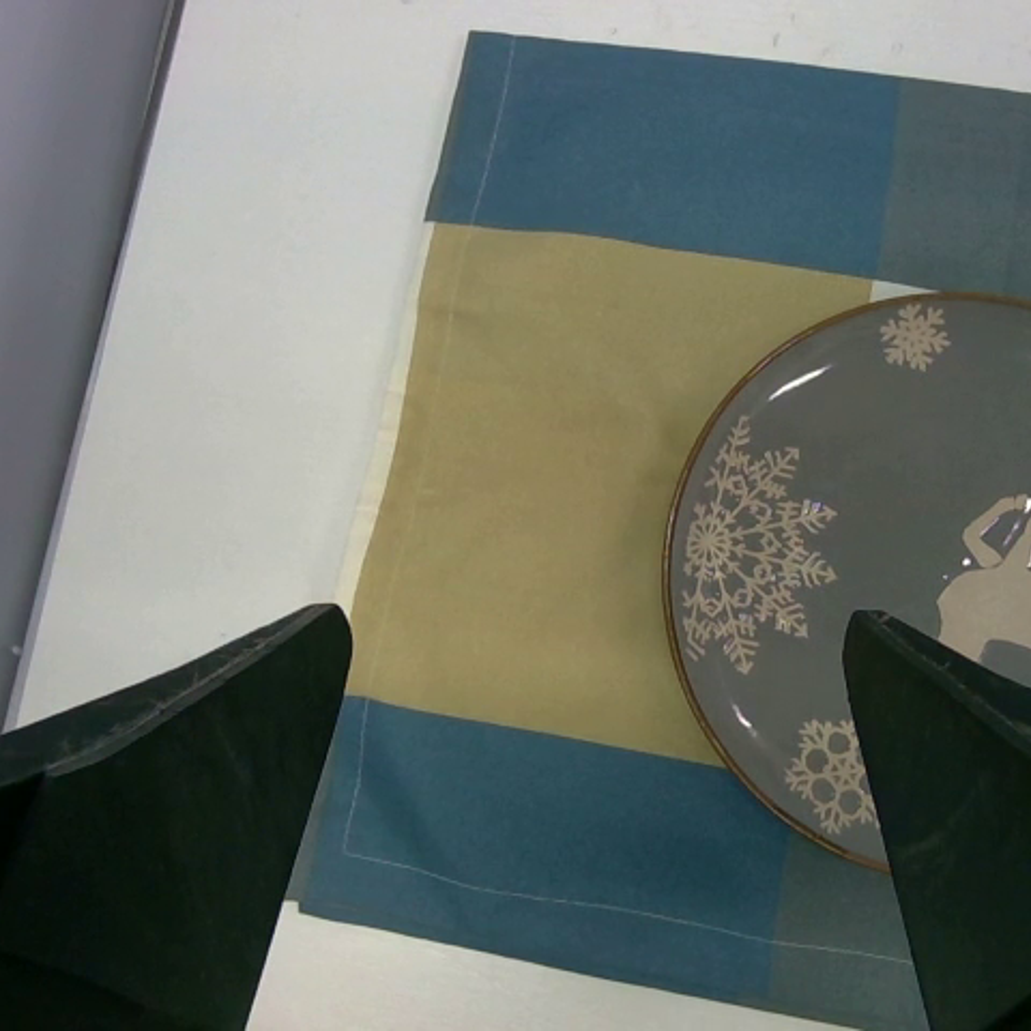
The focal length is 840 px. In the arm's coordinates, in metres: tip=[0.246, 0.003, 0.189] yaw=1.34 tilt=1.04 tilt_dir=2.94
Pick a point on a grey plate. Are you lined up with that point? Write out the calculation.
Grey plate: pixel (959, 462)
Where the gripper would land if lowered vertically: (631, 643)
Error right in the image ≈ 0.124 m
Error up in the image ≈ 0.068 m
Image right, in the arm's axes = (cos(yaw), sin(yaw)) = (cos(1.34), sin(1.34)) = (0.229, 0.973)
Image up, in the arm's axes = (-sin(yaw), cos(yaw)) = (-0.973, 0.229)
Move = error right × image right + error up × image up = 0.124 × (0.229, 0.973) + 0.068 × (-0.973, 0.229) = (-0.038, 0.136) m
Target = tip + move = (0.246, 0.003) + (-0.038, 0.136) = (0.208, 0.139) m
Distance to move = √((-0.038)² + 0.136²) = 0.141 m
Lined up (within 0.02 m)? 0.141 ≥ 0.02, so no
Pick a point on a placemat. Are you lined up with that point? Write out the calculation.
Placemat: pixel (647, 213)
Where the gripper would land if lowered vertically: (631, 643)
Error right in the image ≈ 0.005 m
Error up in the image ≈ 0.172 m
Image right, in the arm's axes = (cos(yaw), sin(yaw)) = (cos(1.34), sin(1.34)) = (0.229, 0.973)
Image up, in the arm's axes = (-sin(yaw), cos(yaw)) = (-0.973, 0.229)
Move = error right × image right + error up × image up = 0.005 × (0.229, 0.973) + 0.172 × (-0.973, 0.229) = (-0.166, 0.044) m
Target = tip + move = (0.246, 0.003) + (-0.166, 0.044) = (0.080, 0.047) m
Distance to move = √((-0.166)² + 0.044²) = 0.172 m
Lined up (within 0.02 m)? 0.172 ≥ 0.02, so no
